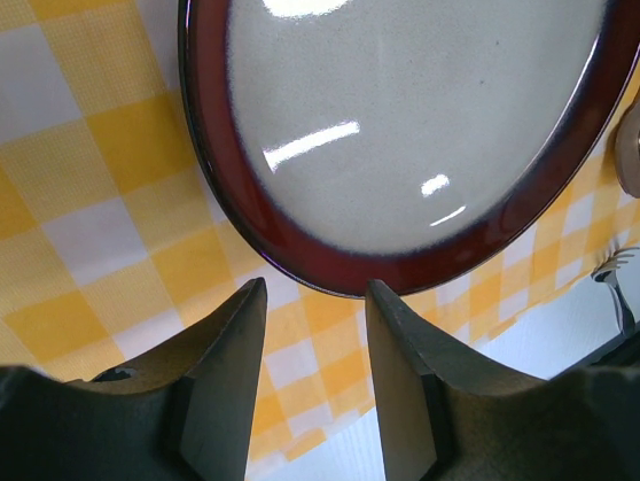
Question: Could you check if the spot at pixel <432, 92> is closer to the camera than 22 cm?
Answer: yes

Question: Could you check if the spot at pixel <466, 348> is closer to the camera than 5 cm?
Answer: no

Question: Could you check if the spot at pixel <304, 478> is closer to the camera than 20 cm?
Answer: no

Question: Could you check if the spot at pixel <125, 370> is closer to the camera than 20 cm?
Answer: yes

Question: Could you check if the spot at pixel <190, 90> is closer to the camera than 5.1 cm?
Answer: no

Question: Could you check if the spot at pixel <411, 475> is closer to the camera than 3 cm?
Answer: no

